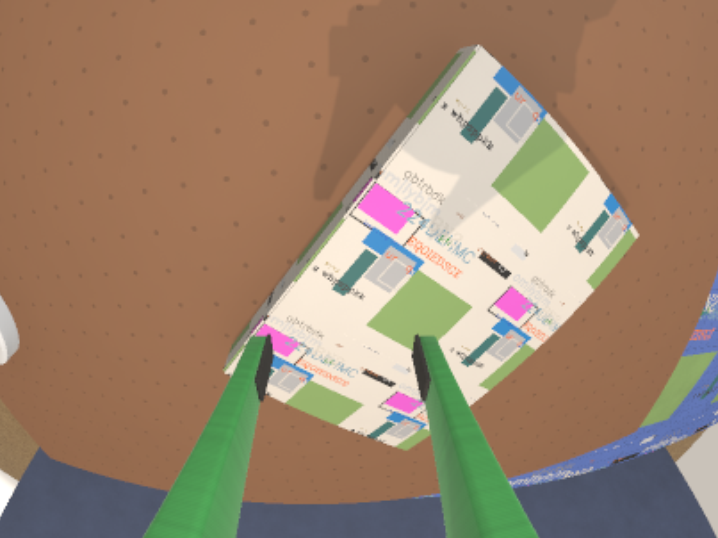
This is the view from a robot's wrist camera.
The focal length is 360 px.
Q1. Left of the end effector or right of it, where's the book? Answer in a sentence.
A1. Pretty sure it's right.

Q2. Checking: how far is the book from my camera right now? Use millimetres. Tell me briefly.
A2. About 137 millimetres.

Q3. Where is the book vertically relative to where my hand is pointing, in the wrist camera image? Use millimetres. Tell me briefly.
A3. Looks like 7 millimetres up.

